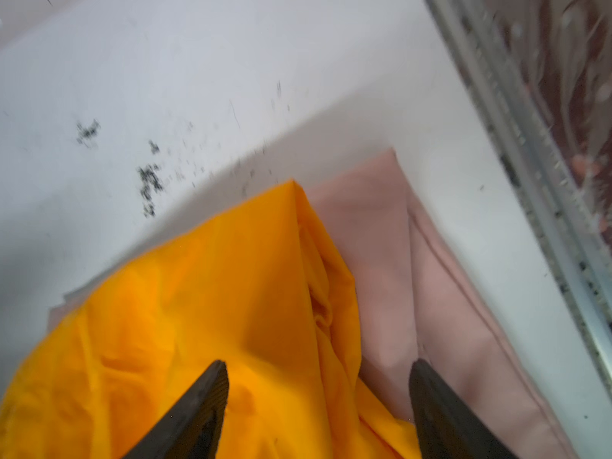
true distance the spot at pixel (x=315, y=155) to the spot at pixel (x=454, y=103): 0.113 m
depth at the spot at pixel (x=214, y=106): 0.237 m
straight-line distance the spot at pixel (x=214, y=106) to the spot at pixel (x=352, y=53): 0.129 m
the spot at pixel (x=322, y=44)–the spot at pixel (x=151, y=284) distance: 0.215 m
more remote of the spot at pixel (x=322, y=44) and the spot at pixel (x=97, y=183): the spot at pixel (x=97, y=183)
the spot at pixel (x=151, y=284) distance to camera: 0.153 m
